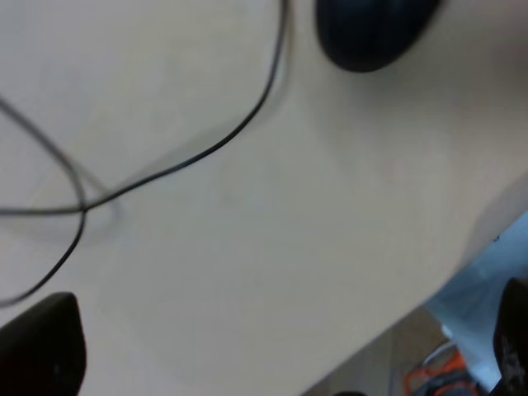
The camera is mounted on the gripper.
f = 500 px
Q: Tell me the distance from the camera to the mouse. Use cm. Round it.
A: 25
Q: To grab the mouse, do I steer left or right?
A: right
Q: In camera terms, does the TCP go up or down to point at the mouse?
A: up
